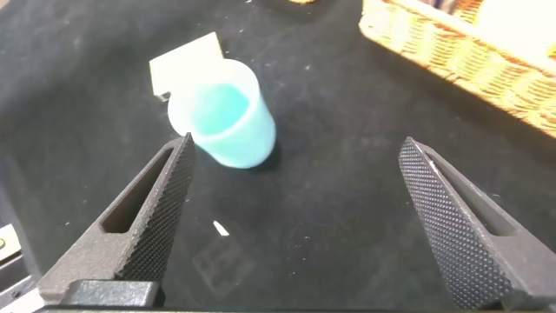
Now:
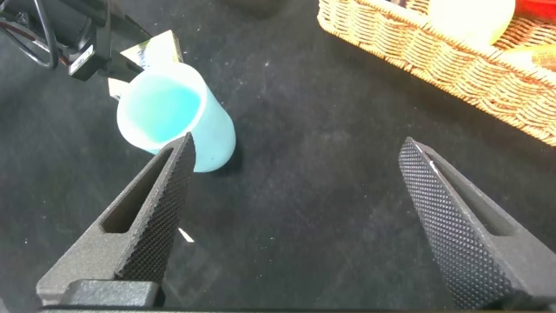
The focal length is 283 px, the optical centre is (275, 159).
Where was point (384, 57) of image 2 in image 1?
[427, 66]
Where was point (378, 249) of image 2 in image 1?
[415, 256]
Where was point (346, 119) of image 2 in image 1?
[386, 125]
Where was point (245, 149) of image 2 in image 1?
[283, 148]
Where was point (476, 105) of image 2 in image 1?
[523, 118]
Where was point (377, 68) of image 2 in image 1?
[419, 76]
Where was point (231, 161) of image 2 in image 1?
[269, 159]
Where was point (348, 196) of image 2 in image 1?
[386, 201]
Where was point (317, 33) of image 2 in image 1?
[359, 39]
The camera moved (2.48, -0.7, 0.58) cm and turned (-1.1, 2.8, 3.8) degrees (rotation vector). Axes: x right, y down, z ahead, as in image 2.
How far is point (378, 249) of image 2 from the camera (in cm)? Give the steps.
Match in image 1: (415, 256)
Lens distortion: small
Without the rotation = (415, 256) rotated by (1.1, -2.8, -3.8) degrees = (403, 239)
Shift in x = 403 - 378 = 25 px
Pixels from centre = 403 - 275 = 128 px
Depth = (focal length * move right - pixels from centre * move ahead) / shift = (283 * 2.48 - 128 * 0.58) / 25 = (701.84 - 74.24) / 25 = 627.6 / 25 = 25.1 cm
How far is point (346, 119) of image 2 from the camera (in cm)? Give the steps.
Match in image 1: (386, 125)
Lens distortion: small
Without the rotation = (386, 125) rotated by (1.1, -2.8, -3.8) degrees = (368, 113)
Shift in x = 368 - 346 = 22 px
Pixels from centre = 368 - 275 = 93 px
Depth = (focal length * move right - pixels from centre * move ahead) / shift = (283 * 2.48 - 93 * 0.58) / 22 = (701.84 - 53.94) / 22 = 647.9 / 22 = 29.4 cm
